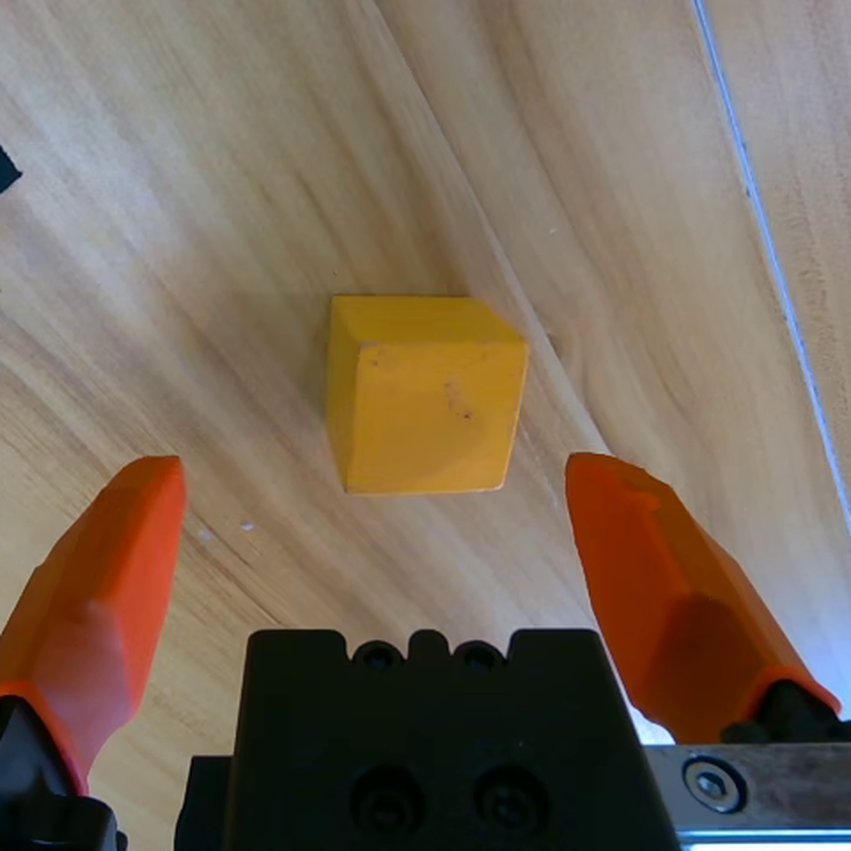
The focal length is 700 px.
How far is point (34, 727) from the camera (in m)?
0.08
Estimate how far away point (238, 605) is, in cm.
22.7
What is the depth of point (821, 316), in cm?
21.2
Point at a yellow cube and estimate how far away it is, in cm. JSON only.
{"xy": [426, 371], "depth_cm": 15.5}
